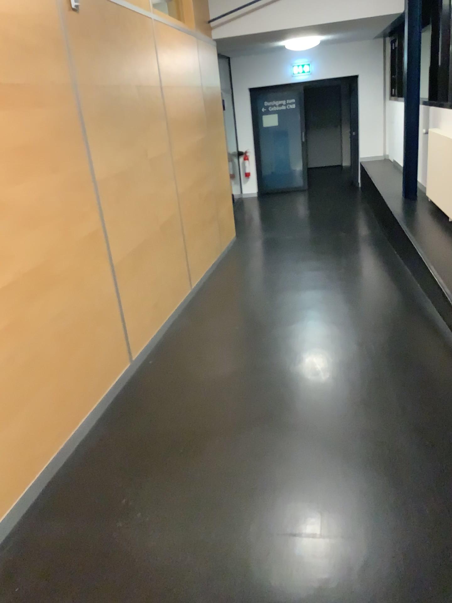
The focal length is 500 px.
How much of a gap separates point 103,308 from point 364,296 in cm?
230

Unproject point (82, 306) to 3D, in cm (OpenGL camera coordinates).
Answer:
(-73, -6, -257)

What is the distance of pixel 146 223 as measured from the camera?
361 cm

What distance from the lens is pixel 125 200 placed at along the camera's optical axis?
10.6 feet

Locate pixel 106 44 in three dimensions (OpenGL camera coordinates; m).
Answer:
(-0.72, 1.50, -3.04)

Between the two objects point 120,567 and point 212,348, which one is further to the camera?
point 212,348

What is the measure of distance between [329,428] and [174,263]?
2.30 meters

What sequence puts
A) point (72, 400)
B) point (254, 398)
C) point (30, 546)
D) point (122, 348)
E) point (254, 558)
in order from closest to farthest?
point (254, 558) < point (30, 546) < point (72, 400) < point (254, 398) < point (122, 348)

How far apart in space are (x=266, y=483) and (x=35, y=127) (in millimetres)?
1797

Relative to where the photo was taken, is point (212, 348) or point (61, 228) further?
point (212, 348)

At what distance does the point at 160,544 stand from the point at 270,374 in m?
1.39

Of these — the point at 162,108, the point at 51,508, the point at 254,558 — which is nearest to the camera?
the point at 254,558

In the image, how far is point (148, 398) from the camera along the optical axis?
2875mm

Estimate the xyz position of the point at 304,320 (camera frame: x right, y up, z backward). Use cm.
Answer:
(60, -19, -381)

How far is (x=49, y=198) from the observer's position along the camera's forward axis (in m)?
2.29

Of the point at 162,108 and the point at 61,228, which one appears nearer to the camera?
the point at 61,228

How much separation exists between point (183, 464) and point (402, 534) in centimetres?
94

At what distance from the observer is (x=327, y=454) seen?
7.22 feet

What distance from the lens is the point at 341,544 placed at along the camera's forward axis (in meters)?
1.71

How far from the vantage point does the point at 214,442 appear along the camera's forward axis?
7.79 feet

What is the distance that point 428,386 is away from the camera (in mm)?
2680

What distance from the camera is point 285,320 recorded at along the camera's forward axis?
152 inches

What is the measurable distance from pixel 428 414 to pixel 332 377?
609mm
